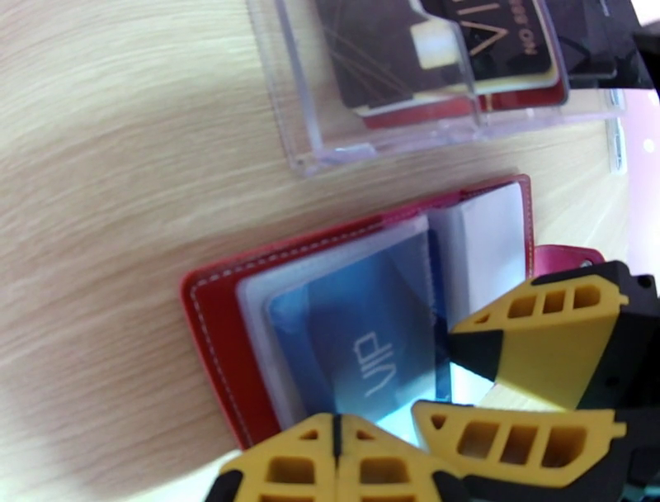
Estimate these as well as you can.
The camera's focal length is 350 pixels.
(1) Could you tell me the side and height adjustment to line the gripper up with the red wallet at [209, 299]?
Options: right: 32 mm / down: 40 mm | right: 32 mm / up: 40 mm | left: 32 mm / up: 40 mm | left: 32 mm / down: 40 mm
Solution: left: 32 mm / up: 40 mm
(2) Could you tell me the side and height adjustment to line the gripper up with the blue VIP credit card at [354, 330]?
Options: right: 3 mm / up: 25 mm | right: 3 mm / down: 25 mm
Solution: right: 3 mm / up: 25 mm
(3) Please estimate how far the red wallet at [209, 299] lies ahead of the gripper tips along its pointing axis.
Solution: 7 mm
